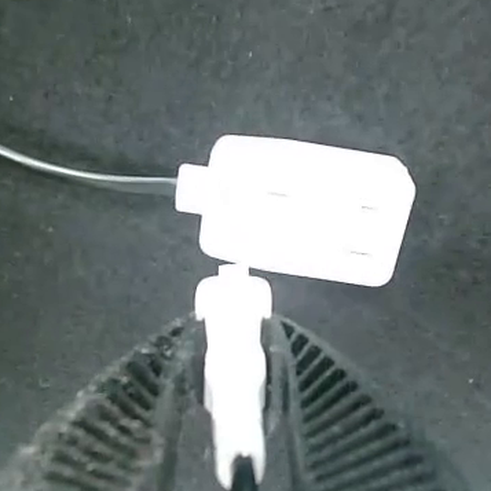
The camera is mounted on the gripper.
> Which one is closer up, the socket or the plug?
plug
> What is the length of the socket at its widest or tallest, whichever is longer, in centimetres? Just the number.
5.8
> Calculate the distance from the plug at column 234, row 396 to the socket at column 301, row 208. (Unit: centimetres) Just the number.
5.0
> From this photo, how wide is the socket, in centimetres? Just the number.
3.3
